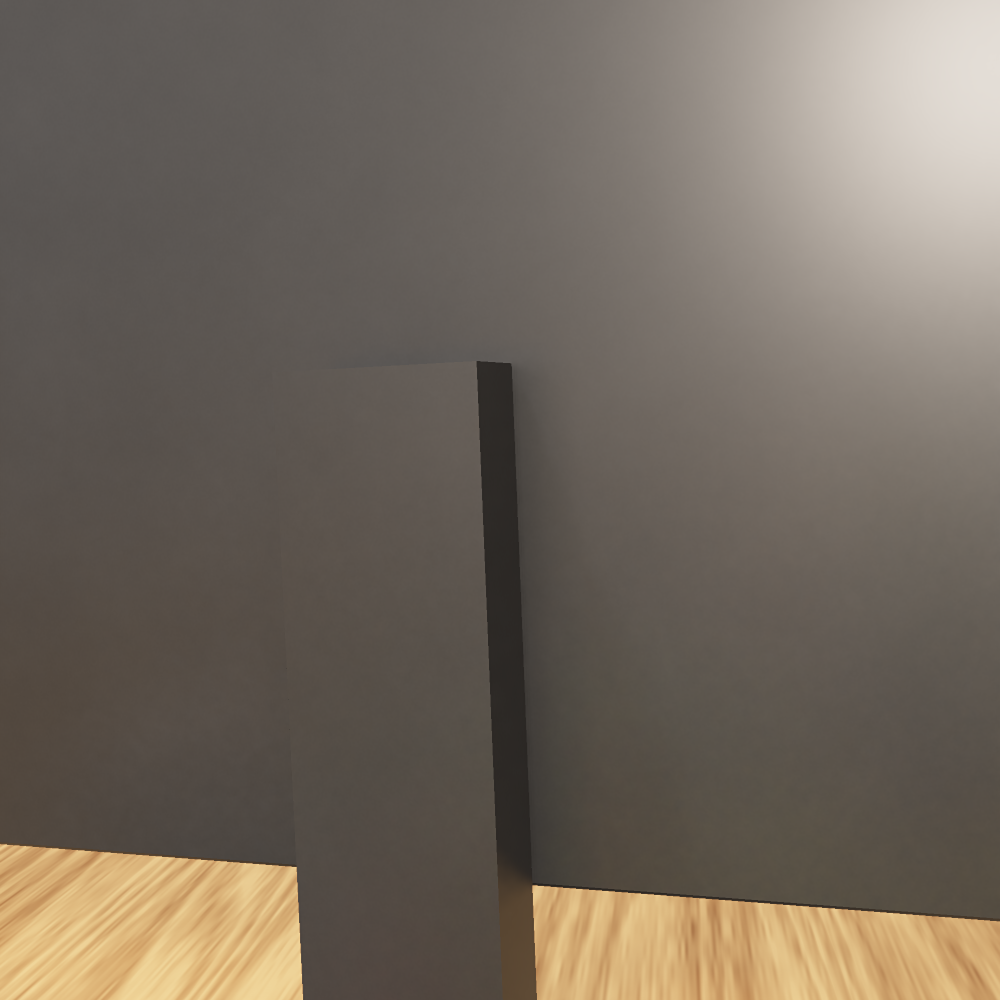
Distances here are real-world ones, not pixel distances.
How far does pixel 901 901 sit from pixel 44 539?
0.26 meters

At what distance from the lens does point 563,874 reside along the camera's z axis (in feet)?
1.22

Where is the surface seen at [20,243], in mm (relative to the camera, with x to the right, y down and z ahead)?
(-139, -74, 418)

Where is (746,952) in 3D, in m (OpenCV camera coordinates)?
(0.121, 0.222, 0.708)

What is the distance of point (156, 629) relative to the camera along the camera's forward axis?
1.347ft

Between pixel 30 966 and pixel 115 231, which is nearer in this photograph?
pixel 115 231

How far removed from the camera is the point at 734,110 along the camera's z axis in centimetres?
34.5

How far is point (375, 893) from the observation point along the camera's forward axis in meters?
0.36

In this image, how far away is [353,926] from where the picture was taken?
365 millimetres

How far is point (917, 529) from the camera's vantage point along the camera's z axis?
33.7cm

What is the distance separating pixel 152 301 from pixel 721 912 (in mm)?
503

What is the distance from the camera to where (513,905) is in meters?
0.36

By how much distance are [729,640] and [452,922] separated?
0.10 m

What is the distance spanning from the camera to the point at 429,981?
359 mm

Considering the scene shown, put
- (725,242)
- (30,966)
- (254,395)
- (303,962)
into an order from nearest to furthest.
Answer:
(725,242)
(303,962)
(254,395)
(30,966)

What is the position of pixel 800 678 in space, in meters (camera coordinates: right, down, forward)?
(0.073, 0.043, 0.349)

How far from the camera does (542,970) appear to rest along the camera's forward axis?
0.70 meters

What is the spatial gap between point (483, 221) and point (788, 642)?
130 mm

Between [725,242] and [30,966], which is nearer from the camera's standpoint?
[725,242]

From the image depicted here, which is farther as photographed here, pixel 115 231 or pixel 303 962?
pixel 115 231

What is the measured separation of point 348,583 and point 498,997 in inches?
4.24

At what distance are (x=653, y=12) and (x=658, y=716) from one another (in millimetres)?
173

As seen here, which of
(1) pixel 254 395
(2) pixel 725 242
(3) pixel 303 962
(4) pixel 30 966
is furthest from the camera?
(4) pixel 30 966
